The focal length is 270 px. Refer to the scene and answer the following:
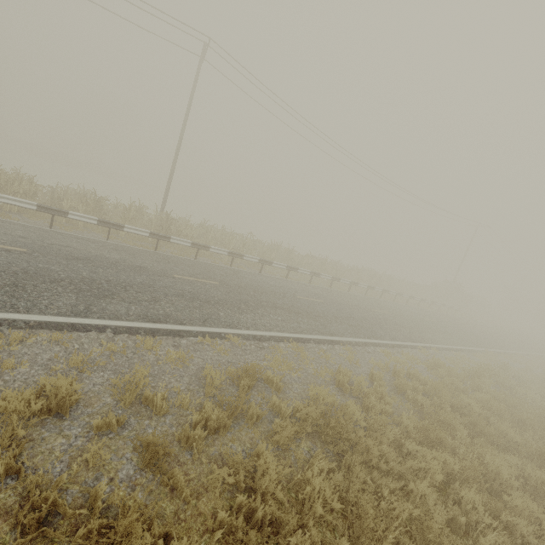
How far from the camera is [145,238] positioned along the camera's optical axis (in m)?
14.5

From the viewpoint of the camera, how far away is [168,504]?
2.93m

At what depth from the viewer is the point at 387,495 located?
400 cm

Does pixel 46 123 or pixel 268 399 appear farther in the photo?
pixel 46 123

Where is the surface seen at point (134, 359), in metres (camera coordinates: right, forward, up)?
(-2.67, 5.30, -1.70)

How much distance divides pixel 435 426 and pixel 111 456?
6149 millimetres

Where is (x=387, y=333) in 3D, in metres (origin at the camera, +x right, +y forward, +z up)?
(5.38, 12.71, -2.84)

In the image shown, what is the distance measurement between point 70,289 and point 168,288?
8.57 ft

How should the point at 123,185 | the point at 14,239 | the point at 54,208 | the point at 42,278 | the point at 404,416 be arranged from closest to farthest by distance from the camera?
the point at 404,416, the point at 42,278, the point at 14,239, the point at 54,208, the point at 123,185

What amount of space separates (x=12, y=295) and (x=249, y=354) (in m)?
5.22

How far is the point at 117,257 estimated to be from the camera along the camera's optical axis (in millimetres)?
9805

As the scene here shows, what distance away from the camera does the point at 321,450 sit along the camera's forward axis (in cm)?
441

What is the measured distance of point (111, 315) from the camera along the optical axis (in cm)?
618

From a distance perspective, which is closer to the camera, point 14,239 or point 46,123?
point 14,239

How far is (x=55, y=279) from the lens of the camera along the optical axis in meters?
6.73

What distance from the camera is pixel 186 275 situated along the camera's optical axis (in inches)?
413

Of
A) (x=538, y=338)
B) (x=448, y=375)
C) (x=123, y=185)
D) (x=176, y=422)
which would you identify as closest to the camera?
(x=176, y=422)

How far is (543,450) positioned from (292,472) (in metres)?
6.42

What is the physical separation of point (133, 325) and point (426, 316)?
21.3m

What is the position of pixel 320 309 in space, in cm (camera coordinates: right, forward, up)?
(220, 1244, -169)

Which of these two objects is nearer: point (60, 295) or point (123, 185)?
point (60, 295)

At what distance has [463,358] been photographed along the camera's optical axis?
532 inches

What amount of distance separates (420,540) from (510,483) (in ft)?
11.4
